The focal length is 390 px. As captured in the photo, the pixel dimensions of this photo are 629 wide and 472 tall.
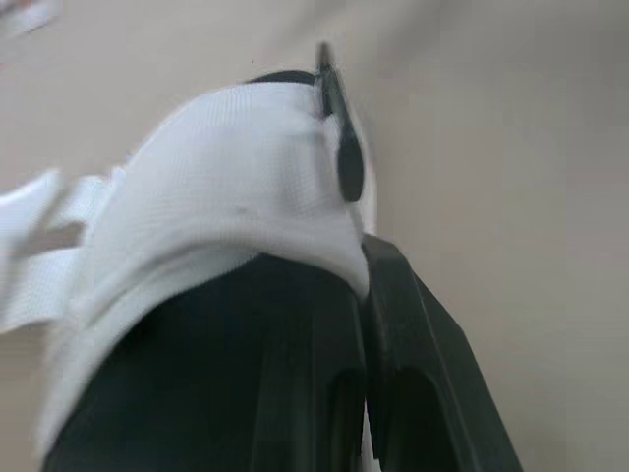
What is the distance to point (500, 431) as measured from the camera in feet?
0.179

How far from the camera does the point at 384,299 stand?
64 millimetres

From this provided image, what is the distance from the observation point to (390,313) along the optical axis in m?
0.063

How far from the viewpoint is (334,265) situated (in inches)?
2.69

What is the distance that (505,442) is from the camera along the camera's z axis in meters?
0.054

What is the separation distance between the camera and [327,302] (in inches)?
2.51

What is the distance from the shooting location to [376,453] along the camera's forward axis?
6.5 cm
